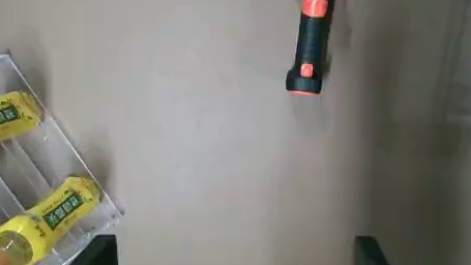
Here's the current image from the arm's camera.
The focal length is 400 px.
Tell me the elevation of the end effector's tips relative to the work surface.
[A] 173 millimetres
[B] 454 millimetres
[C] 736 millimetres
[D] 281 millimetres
[B] 454 millimetres
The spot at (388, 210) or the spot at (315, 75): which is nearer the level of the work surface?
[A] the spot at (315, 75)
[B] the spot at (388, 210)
[B] the spot at (388, 210)
